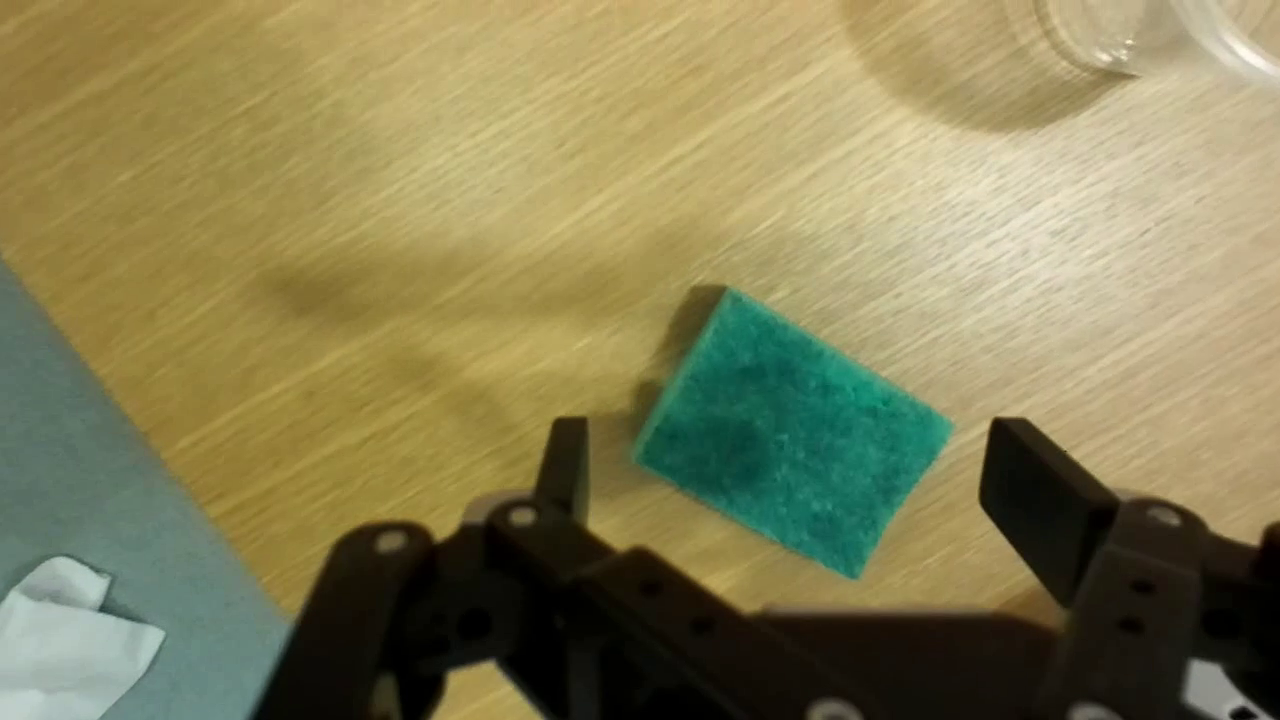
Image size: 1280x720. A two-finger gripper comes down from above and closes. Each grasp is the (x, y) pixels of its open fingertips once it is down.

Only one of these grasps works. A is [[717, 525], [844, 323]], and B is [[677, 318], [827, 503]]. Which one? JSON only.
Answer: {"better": "A", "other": "finger_hits_object"}

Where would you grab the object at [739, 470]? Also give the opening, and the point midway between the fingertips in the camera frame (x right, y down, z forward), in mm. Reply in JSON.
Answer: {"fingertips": [[717, 534], [857, 321]], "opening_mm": 84, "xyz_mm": [46, 22, 240]}

